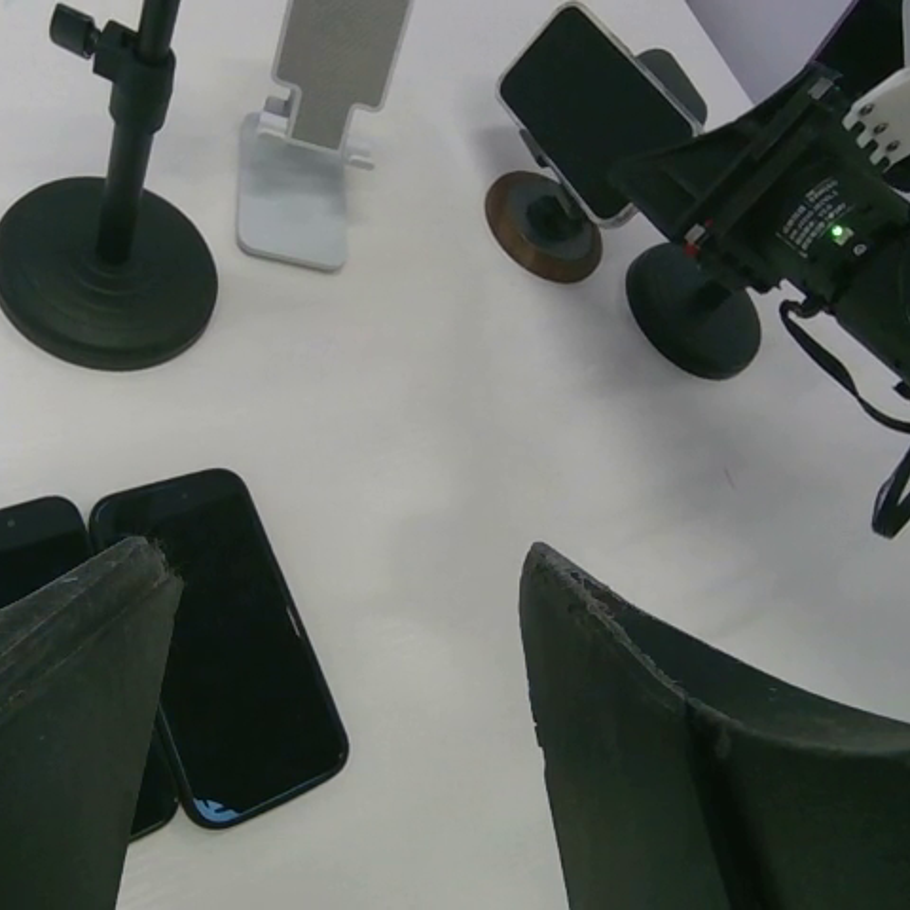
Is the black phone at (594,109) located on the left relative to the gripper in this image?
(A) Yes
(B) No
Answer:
B
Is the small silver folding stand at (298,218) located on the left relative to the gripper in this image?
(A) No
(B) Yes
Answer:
B
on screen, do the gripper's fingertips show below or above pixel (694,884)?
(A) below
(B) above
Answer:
B
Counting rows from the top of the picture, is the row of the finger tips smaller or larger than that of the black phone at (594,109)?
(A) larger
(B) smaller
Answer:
A
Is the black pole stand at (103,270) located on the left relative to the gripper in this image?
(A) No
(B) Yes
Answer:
B
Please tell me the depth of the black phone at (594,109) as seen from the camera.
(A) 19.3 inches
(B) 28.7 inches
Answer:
A
